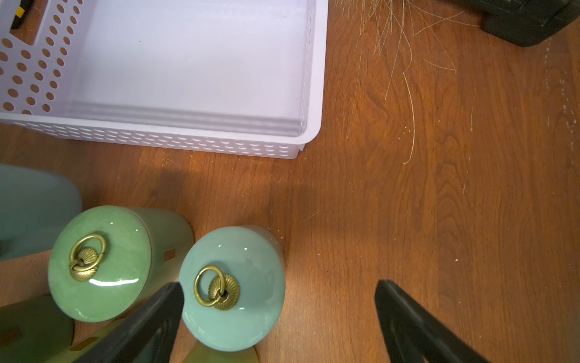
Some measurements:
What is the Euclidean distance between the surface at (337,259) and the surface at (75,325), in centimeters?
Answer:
29.8 centimeters
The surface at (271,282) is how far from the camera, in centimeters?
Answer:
14.4 centimeters
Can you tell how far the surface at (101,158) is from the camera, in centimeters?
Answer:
25.3 centimeters
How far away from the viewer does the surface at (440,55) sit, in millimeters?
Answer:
264 millimeters
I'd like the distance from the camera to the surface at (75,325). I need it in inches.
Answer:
8.8 inches
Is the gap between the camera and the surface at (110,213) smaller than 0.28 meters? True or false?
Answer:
True
